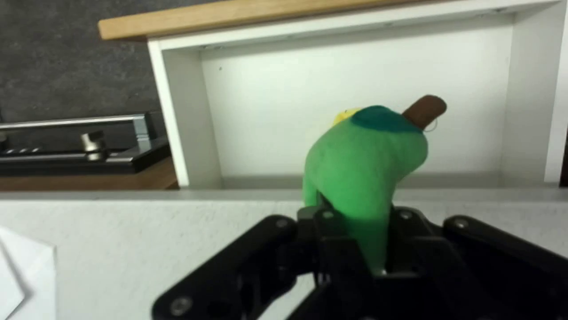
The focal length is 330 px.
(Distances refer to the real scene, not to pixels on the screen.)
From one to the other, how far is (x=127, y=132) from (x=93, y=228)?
36.3 cm

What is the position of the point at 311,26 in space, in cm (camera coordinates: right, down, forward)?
(2.4, -12.6, 30.6)

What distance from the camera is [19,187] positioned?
0.509 meters

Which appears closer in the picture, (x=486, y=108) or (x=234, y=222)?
(x=234, y=222)

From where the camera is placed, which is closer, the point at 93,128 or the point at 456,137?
the point at 456,137

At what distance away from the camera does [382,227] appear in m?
0.131

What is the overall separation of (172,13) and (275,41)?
0.441ft

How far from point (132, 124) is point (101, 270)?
14.84 inches

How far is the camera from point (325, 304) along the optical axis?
85 millimetres

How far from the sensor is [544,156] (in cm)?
30.6

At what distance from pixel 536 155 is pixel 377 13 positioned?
0.210 metres

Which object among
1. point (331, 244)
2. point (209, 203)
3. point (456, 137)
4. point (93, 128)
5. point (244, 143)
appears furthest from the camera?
point (93, 128)

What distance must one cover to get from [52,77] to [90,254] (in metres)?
1.347

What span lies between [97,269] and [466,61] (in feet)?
1.590

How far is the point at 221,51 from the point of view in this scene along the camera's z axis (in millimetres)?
425

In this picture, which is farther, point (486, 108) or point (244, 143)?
point (244, 143)

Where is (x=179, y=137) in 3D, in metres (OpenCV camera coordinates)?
(-0.124, -0.027, 0.381)

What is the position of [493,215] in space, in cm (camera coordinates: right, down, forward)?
(16.5, 4.3, 25.8)

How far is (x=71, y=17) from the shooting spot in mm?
1276

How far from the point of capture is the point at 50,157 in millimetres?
591

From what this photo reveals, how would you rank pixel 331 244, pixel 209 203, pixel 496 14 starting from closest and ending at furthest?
pixel 331 244 → pixel 209 203 → pixel 496 14

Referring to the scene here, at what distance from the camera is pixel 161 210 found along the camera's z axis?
32.9cm

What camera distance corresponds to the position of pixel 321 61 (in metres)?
0.403
